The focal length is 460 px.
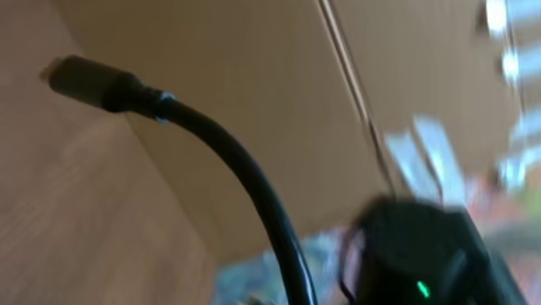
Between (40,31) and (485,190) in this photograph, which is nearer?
(40,31)

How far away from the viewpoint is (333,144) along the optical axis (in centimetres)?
94.8

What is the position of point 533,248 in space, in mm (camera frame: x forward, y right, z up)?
(1076, 665, -240)

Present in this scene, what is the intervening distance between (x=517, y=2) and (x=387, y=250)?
0.788m

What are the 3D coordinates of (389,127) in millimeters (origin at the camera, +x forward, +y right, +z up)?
(934, 249, 52)

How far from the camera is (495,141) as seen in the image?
95.3 cm

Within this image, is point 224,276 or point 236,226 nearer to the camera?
point 236,226

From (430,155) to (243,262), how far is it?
0.497 metres

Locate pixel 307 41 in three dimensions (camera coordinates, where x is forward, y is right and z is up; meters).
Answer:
(0.862, 0.070, 0.205)

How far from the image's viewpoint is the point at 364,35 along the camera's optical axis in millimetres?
858

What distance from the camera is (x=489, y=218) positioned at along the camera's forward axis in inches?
40.80

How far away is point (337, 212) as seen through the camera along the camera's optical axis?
40.22 inches

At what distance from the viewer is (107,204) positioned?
74.5cm

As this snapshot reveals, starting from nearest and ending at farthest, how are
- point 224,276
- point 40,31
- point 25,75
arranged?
point 25,75 < point 40,31 < point 224,276

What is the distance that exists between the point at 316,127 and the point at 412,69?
0.721 feet

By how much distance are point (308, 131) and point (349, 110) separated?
0.093 m

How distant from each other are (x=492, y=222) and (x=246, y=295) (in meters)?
0.635

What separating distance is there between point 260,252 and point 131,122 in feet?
1.325

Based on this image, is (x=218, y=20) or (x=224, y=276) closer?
(x=218, y=20)

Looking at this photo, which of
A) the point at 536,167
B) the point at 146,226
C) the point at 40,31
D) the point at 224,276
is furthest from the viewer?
the point at 224,276

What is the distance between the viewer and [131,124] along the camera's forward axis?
3.072ft

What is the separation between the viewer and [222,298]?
114.9 cm

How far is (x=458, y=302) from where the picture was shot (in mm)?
281
